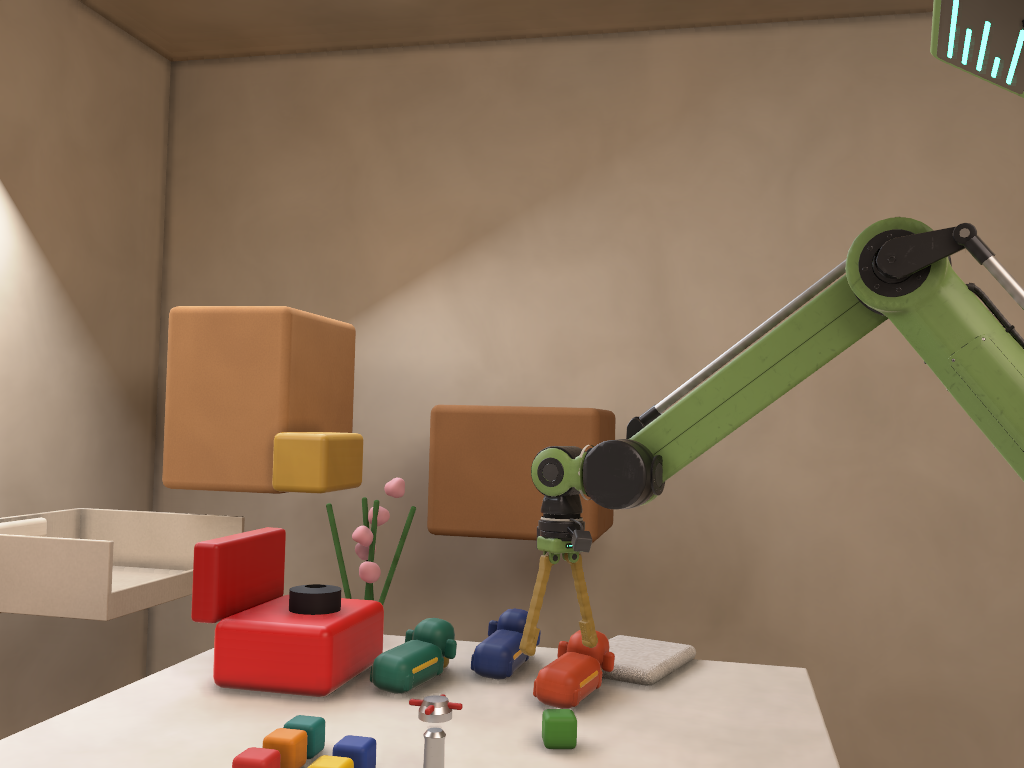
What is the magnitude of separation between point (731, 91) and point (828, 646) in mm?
1852

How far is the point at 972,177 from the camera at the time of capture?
3.004m

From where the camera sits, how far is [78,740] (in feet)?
4.480

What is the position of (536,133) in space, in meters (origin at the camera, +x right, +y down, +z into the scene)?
(0.086, -0.880, 3.324)

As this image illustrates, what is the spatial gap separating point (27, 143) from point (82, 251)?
1.300 feet

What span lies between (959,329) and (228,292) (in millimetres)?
2920

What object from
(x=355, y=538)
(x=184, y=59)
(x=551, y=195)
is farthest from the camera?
(x=184, y=59)

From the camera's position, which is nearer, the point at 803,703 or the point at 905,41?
the point at 803,703

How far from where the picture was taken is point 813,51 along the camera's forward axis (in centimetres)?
312.9

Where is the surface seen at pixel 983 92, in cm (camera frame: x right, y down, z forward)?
(149.8, -92.6, 300.8)

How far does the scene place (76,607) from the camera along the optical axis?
2160 mm

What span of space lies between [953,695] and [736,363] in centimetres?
218.8

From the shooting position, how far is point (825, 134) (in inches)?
122.39

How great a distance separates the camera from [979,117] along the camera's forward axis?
3007 mm

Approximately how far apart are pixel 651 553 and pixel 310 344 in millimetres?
1326

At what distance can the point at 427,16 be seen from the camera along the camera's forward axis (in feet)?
10.453

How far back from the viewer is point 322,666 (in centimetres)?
159.1

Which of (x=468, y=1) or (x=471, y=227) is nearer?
(x=468, y=1)

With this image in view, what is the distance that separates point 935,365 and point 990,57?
359mm

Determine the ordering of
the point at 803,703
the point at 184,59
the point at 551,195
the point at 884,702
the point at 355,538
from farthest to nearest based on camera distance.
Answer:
the point at 184,59
the point at 551,195
the point at 884,702
the point at 355,538
the point at 803,703

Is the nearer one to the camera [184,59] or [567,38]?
[567,38]

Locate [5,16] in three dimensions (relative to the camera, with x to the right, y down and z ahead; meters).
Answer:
(-1.509, -1.095, 2.821)

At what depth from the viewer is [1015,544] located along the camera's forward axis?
9.612ft
